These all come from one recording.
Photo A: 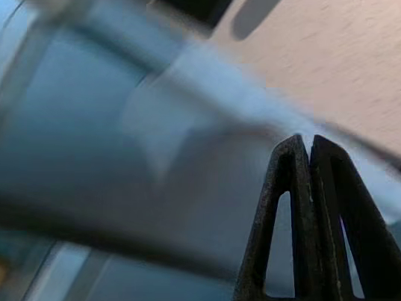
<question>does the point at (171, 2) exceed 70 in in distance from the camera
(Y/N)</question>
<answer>N</answer>
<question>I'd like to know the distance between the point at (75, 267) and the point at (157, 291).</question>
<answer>Approximately 5.9 in</answer>
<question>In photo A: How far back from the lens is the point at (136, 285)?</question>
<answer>Approximately 34.0 in</answer>
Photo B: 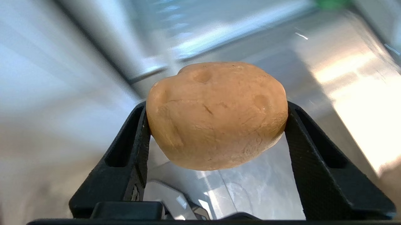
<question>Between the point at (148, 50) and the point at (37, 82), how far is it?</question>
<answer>Approximately 8.3 in</answer>
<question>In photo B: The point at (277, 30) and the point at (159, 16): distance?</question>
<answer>Approximately 11.7 in</answer>
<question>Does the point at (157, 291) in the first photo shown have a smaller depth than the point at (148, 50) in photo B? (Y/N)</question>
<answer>N</answer>
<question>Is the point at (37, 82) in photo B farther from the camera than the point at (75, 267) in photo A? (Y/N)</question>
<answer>N</answer>
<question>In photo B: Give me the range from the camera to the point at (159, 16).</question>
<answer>Approximately 14.1 in</answer>
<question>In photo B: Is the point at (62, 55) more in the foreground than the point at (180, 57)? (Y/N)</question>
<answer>Y</answer>
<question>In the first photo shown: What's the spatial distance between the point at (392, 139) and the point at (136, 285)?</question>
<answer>Approximately 23.1 in</answer>
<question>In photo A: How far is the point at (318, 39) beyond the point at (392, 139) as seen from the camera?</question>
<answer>Approximately 4.9 in</answer>
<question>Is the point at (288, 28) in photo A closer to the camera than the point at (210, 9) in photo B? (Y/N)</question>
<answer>N</answer>
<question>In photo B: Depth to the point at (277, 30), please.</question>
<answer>Approximately 19.6 in</answer>
